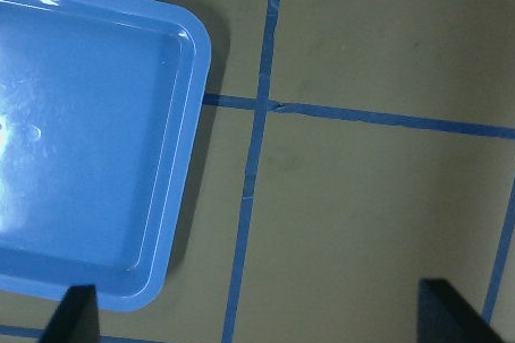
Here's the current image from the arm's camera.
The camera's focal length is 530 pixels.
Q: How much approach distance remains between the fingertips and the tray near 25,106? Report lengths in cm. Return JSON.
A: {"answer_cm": 29.7}
